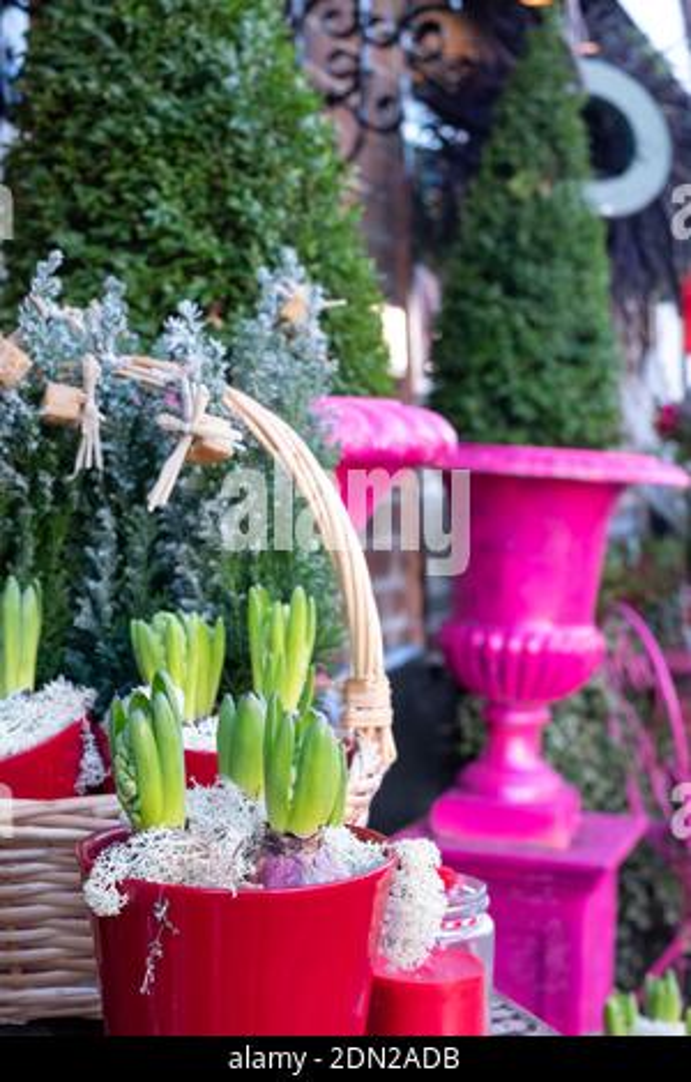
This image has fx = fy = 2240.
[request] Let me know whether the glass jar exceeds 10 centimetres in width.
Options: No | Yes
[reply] No
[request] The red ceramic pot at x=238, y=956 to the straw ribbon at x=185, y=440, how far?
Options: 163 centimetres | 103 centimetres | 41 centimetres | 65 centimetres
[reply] 41 centimetres
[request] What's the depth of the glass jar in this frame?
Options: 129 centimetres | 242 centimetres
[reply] 129 centimetres
